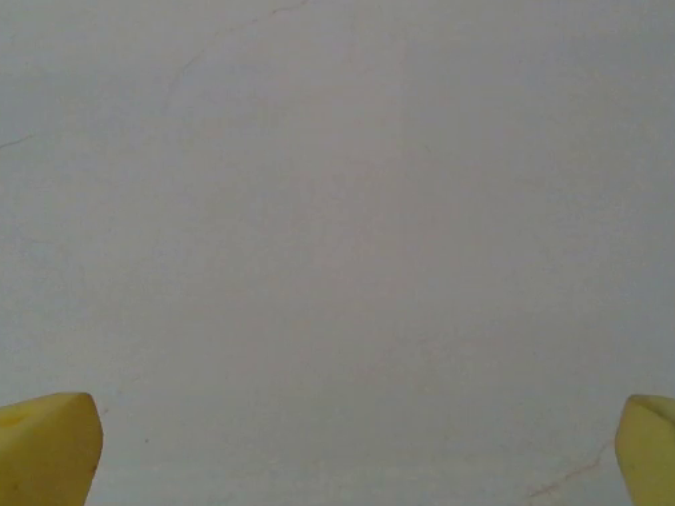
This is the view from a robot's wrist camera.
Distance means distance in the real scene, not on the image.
The segment joining pixel column 307, row 215 and pixel column 2, row 168 has a length of 14.6 cm.
The depth of pixel column 90, row 402 is 9.6 cm.
Of pixel column 307, row 215 and pixel column 2, row 168, the shallower in depth is pixel column 307, row 215.
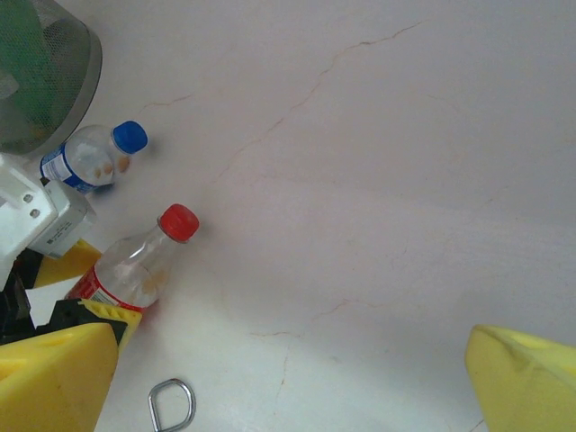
The segment joining pixel column 369, row 76 and pixel column 179, row 327 has a length of 26.9 cm.
The depth of pixel column 517, row 220 is 21.5 cm.
Of pixel column 462, row 273 and pixel column 369, row 76, the shallower in depth is pixel column 462, row 273.
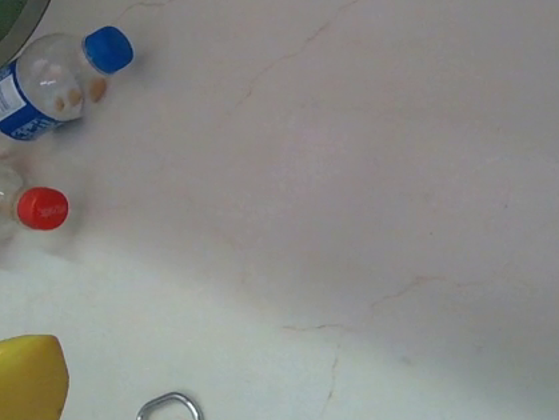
The segment joining pixel column 270, row 22 and pixel column 104, row 226 has a length of 18.7 cm.
The depth of pixel column 248, row 272 is 31.6 cm.
Of pixel column 104, row 226 and pixel column 546, row 143, the shallower in depth is pixel column 546, row 143.
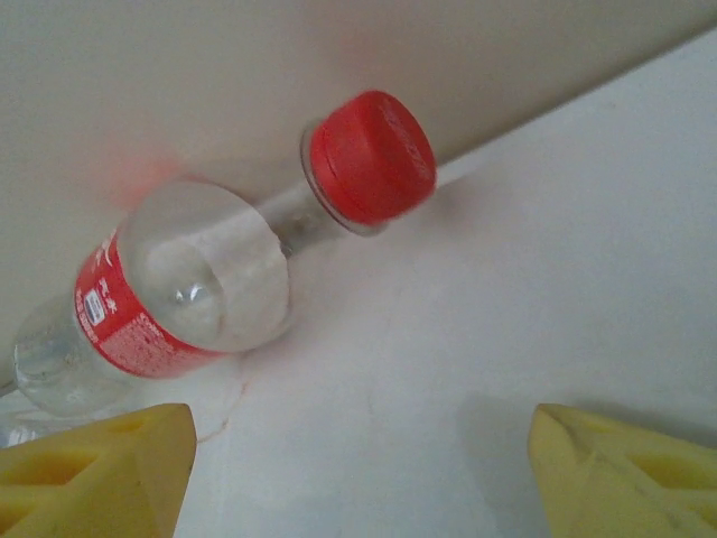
The segment joining pixel column 156, row 169 and pixel column 529, row 334 has a length of 12.6 cm.
The depth of pixel column 529, row 334 is 10.6 cm.
